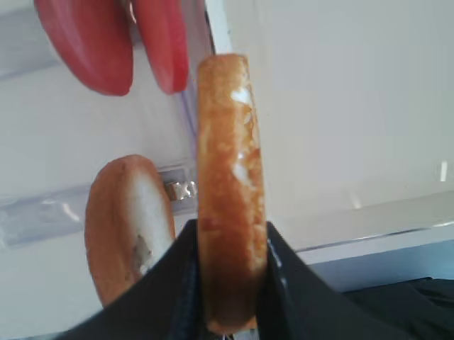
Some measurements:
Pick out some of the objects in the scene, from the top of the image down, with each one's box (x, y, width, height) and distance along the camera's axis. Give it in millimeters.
1. red chili pepper: [35, 0, 98, 96], 142 mm
2. red chili pepper: [133, 0, 56, 94], 133 mm
3. brown bread roll: [198, 55, 69, 279], 79 mm
4. brown bread roll: [85, 155, 90, 151], 168 mm

